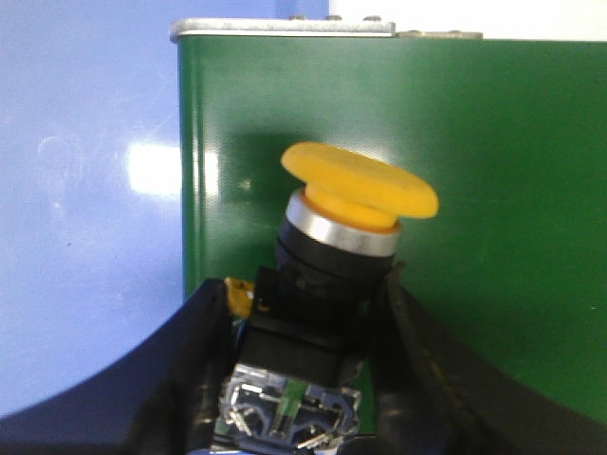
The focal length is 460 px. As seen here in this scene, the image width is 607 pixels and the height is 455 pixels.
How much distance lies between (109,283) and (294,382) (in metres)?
0.157

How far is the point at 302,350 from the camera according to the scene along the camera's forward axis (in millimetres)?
111

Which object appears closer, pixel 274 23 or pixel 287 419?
pixel 287 419

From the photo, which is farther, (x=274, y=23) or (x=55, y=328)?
(x=55, y=328)

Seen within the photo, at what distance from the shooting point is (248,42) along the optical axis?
0.539 ft

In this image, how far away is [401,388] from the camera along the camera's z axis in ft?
0.300

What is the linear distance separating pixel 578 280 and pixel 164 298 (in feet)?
0.612

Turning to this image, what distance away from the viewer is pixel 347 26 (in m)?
0.165

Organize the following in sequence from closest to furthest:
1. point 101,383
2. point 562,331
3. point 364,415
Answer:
point 101,383 → point 364,415 → point 562,331

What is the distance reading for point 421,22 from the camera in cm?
23.2

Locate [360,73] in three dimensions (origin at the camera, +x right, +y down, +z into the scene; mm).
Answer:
(20, -48, 167)

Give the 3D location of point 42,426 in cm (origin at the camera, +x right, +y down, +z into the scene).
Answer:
(-3.4, 2.8, 6.0)

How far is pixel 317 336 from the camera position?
111 mm

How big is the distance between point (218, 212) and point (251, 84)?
4.8 centimetres

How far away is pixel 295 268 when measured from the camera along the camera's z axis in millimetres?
112

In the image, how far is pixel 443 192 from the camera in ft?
0.568

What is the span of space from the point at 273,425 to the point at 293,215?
0.174 ft

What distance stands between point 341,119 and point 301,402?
0.097 metres

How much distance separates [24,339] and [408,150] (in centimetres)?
21.1

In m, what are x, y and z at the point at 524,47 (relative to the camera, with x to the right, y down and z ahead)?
(0.079, -0.057, 0.169)

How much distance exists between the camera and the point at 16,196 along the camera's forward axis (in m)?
0.232

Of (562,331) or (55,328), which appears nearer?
(562,331)

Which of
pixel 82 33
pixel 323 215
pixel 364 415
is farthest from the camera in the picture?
pixel 82 33
